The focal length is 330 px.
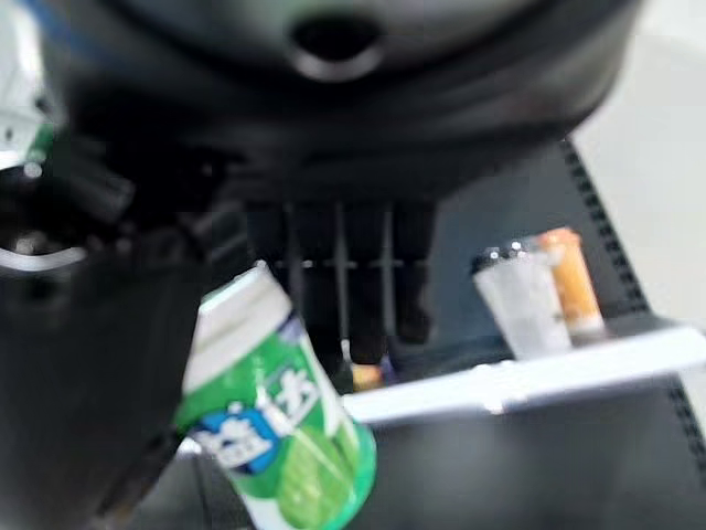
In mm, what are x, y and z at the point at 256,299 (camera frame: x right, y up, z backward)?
(-25, -6, -86)

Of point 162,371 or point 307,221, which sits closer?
point 162,371

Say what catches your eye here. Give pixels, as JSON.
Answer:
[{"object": "jar", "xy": [276, 420]}]

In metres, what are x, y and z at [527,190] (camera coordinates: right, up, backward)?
(0.302, 0.148, -0.574)

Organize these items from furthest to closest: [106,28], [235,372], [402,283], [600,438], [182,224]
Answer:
[600,438]
[402,283]
[235,372]
[182,224]
[106,28]

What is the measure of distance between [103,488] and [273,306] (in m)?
0.050

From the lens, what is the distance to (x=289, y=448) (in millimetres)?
98

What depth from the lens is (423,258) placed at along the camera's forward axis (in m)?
0.129

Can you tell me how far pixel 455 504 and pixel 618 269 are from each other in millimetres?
470

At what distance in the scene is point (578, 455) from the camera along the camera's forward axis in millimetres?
486

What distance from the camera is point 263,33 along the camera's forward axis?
0.042m

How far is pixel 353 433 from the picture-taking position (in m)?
0.113

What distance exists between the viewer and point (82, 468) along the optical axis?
60 millimetres

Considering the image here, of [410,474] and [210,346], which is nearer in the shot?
[210,346]

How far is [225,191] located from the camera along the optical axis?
71 mm

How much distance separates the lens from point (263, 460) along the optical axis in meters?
0.097

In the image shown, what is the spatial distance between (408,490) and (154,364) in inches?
26.53

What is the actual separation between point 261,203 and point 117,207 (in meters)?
0.051
